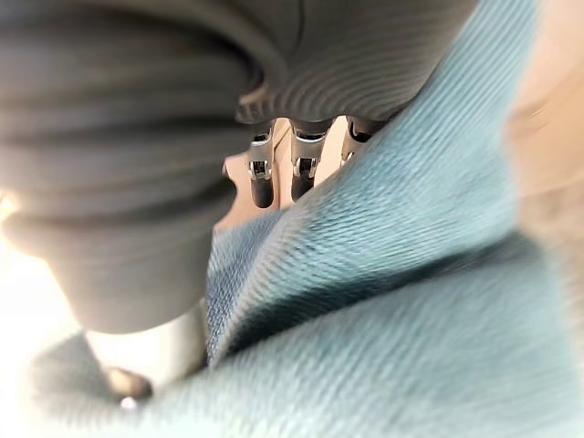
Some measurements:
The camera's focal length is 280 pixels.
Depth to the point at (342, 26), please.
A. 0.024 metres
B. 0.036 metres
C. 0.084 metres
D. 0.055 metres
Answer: D
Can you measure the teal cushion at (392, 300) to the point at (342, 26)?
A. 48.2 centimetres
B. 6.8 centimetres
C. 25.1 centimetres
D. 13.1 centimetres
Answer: B
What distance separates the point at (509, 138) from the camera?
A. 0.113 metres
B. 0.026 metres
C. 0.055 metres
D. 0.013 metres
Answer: A
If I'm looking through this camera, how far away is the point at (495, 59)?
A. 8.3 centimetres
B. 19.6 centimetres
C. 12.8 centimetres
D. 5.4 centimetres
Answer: A
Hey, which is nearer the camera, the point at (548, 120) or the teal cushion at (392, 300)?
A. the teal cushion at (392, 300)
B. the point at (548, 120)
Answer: A
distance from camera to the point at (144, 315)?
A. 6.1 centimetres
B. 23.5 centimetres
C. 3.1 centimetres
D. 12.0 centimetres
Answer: A
